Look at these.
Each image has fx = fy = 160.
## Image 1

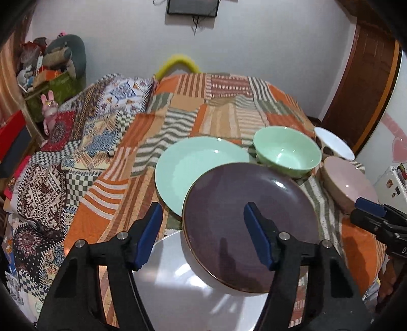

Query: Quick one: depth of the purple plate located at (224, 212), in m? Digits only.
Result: 0.192
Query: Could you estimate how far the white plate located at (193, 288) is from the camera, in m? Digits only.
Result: 0.141
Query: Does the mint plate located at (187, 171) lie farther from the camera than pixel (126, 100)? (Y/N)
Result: N
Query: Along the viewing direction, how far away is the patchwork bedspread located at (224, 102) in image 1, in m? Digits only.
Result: 0.489
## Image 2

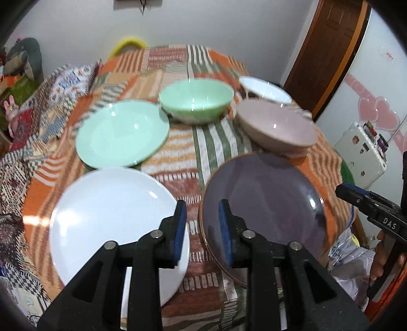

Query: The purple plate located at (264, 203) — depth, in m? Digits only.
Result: 0.192
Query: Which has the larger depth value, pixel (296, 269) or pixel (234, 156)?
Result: pixel (234, 156)
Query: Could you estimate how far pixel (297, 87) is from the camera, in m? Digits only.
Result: 1.753
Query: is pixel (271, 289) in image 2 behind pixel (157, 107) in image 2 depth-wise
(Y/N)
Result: N
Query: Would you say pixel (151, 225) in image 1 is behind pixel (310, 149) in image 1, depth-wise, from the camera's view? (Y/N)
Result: N
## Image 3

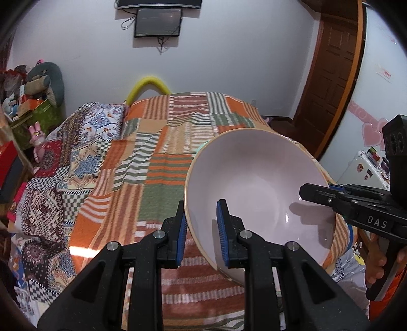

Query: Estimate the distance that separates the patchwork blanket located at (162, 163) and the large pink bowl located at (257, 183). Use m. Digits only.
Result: 0.299
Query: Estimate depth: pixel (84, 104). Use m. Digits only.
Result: 0.643
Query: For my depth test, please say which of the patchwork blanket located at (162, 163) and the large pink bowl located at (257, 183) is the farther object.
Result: patchwork blanket
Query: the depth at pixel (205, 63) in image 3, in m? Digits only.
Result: 1.331
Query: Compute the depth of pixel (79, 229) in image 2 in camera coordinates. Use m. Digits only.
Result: 0.147
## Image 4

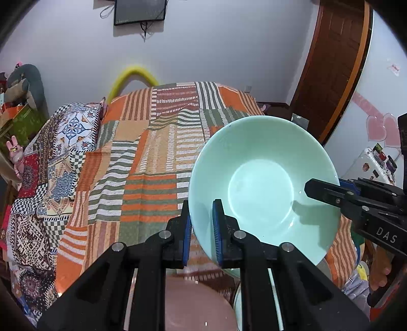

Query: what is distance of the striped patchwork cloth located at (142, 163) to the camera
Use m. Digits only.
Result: 0.360
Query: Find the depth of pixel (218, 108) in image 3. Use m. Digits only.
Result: 0.728
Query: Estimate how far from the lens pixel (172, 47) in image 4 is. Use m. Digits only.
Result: 1.046
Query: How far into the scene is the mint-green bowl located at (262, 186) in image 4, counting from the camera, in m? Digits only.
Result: 0.155
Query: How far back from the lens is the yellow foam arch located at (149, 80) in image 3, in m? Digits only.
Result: 1.245
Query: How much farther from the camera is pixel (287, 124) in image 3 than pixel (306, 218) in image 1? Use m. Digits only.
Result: 2.037
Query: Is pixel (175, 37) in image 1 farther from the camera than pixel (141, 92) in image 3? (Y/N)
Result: N
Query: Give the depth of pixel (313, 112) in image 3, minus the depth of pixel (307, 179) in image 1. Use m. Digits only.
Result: 1.502
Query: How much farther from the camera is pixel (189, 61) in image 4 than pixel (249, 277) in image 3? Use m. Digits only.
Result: 1.150
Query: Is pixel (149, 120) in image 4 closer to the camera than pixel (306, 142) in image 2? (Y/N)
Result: N
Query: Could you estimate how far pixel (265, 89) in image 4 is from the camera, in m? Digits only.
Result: 1.806
